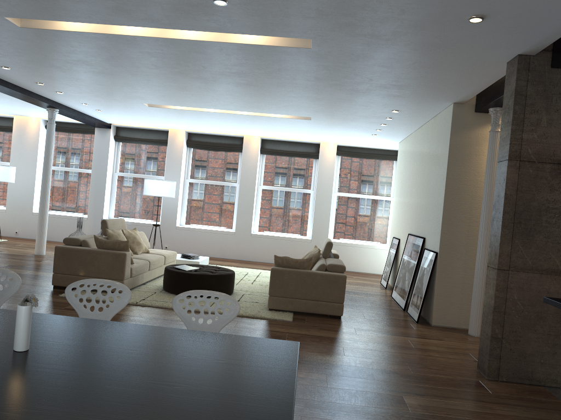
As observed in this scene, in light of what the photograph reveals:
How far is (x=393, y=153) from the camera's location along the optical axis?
11.7m

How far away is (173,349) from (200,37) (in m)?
3.59

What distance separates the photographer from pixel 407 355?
502cm

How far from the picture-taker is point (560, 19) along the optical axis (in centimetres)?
361

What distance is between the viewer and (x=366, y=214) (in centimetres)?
1183

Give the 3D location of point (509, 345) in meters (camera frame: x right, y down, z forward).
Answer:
(2.09, 1.24, 4.44)

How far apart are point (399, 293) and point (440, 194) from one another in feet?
6.73

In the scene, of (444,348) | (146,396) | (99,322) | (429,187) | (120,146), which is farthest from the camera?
(120,146)

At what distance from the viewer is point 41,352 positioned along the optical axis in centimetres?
199

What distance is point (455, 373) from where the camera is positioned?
457cm

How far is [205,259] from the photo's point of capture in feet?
32.4

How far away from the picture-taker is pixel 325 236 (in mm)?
11566

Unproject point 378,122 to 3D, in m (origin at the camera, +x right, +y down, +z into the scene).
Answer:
(1.68, -1.51, 8.33)

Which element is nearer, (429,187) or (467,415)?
(467,415)

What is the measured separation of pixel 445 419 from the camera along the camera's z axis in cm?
349

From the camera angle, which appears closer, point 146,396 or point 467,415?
point 146,396

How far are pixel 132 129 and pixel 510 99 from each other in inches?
380

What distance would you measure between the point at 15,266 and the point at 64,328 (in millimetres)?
6600

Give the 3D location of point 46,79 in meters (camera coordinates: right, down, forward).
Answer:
(-3.54, -1.99, 7.35)

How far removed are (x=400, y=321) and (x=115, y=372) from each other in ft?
17.4

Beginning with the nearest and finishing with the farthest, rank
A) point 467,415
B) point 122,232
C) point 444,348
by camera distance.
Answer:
point 467,415, point 444,348, point 122,232

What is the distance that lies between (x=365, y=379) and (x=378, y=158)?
26.9 ft

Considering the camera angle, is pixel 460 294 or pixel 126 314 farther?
pixel 460 294
